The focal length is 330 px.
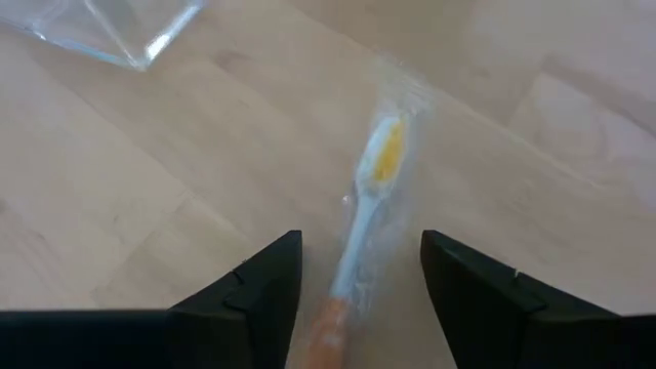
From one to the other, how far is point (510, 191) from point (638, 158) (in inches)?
2.00

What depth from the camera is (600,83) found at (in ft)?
0.437

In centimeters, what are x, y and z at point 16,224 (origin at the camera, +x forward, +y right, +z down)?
(11.7, -11.2, 1.4)

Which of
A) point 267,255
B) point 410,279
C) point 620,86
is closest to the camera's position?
point 267,255

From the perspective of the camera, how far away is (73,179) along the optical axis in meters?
0.123

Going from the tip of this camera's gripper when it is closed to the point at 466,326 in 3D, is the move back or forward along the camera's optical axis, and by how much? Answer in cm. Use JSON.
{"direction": "back", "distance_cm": 3.1}

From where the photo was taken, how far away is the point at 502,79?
0.442 ft

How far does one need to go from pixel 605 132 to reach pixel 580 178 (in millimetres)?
24

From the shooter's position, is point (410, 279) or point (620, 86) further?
point (620, 86)

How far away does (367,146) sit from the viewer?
0.125 metres

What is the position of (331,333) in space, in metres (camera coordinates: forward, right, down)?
(0.102, 0.001, 0.046)

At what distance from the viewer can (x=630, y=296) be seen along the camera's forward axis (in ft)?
0.341

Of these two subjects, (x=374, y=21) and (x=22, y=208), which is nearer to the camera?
(x=22, y=208)

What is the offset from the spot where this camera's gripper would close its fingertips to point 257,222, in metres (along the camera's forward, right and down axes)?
(0.006, -0.036, -0.006)

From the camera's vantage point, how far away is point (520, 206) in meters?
0.115

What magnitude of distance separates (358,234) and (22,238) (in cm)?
11.8

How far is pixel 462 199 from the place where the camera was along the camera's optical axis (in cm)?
11.7

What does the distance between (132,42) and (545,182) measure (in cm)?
18.0

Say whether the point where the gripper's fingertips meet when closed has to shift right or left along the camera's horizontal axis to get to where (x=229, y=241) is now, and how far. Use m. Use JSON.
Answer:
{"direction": "left", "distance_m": 0.045}

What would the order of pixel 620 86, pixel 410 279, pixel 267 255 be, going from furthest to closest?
1. pixel 620 86
2. pixel 410 279
3. pixel 267 255

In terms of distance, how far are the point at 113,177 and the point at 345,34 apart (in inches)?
4.38

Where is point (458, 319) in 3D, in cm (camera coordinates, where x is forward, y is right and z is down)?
(8.2, 3.2, 3.3)

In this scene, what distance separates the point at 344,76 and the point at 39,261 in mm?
130

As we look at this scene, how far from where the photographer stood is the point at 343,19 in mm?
148

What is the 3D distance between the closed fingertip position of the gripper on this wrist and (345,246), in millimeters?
6

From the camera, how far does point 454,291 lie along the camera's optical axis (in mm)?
83
